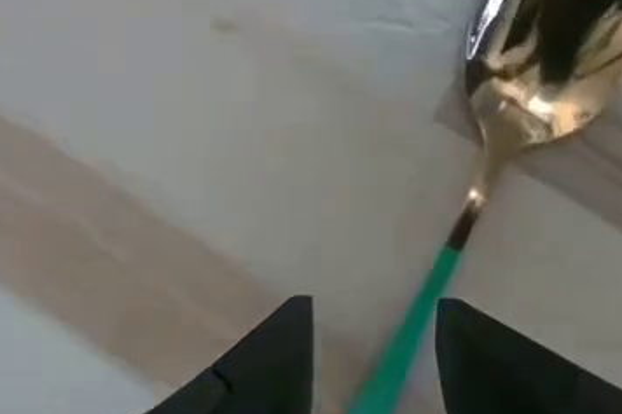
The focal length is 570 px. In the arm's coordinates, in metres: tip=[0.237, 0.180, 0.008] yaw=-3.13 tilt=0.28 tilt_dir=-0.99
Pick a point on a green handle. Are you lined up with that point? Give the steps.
Green handle: pixel (395, 364)
Where the gripper would land: (382, 297)
Error right in the image ≈ 0.003 m
Error up in the image ≈ -0.015 m
Image right, in the arm's axes = (cos(yaw), sin(yaw)) = (cos(-3.13), sin(-3.13)) = (-1.000, -0.012)
Image up, in the arm's axes = (-sin(yaw), cos(yaw)) = (0.012, -1.000)
Move = error right × image right + error up × image up = 0.003 × (-1.000, -0.012) + (-0.015) × (0.012, -1.000) = (-0.003, 0.015) m
Goal = tip + move = (0.237, 0.180) + (-0.003, 0.015) = (0.234, 0.195) m
Length of the move = √((-0.003)² + 0.015²) = 0.015 m
Lined up (within 0.02 m)? 0.015 < 0.02, so yes
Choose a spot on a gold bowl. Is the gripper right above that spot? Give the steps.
Gold bowl: pixel (575, 11)
Where the gripper would land: (382, 297)
Error right in the image ≈ 0.037 m
Error up in the image ≈ 0.061 m
Image right, in the arm's axes = (cos(yaw), sin(yaw)) = (cos(-3.13), sin(-3.13)) = (-1.000, -0.012)
Image up, in the arm's axes = (-sin(yaw), cos(yaw)) = (0.012, -1.000)
Move = error right × image right + error up × image up = 0.037 × (-1.000, -0.012) + 0.061 × (0.012, -1.000) = (-0.036, -0.061) m
Goal = tip + move = (0.237, 0.180) + (-0.036, -0.061) = (0.201, 0.119) m
Length of the move = √((-0.036)² + (-0.061)²) = 0.071 m
Lined up (within 0.02 m)? 0.071 ≥ 0.02, so no
